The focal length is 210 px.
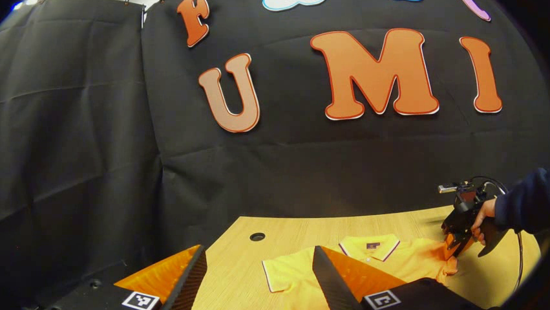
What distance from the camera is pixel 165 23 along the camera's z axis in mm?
724

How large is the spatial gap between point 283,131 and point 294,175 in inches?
7.43

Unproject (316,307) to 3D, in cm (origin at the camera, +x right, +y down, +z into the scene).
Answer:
(10.5, 38.9, 34.1)

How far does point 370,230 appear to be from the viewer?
0.627 metres

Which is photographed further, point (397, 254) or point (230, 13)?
point (230, 13)

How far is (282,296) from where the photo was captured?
0.398 m

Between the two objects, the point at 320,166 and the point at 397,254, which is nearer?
the point at 397,254

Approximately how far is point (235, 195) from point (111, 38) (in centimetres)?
108.3

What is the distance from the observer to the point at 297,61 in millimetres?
639

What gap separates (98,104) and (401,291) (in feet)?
3.196

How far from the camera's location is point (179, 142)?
32.71 inches

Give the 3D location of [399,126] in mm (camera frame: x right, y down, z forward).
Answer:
(416, -109, 596)

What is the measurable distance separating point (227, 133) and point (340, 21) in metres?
0.644

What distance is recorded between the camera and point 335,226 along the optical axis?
70.5cm

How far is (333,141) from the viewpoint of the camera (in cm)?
68.7

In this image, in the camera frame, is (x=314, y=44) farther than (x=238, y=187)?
No

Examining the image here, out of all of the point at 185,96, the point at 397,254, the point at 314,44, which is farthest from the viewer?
the point at 185,96

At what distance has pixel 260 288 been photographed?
439 mm

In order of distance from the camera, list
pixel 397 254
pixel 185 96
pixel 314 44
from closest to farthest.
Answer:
pixel 397 254, pixel 314 44, pixel 185 96

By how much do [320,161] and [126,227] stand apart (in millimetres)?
805

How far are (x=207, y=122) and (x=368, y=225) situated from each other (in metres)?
0.771

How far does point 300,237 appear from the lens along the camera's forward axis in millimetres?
676

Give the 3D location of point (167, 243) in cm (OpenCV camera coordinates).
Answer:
(-48.3, 45.8, 77.5)
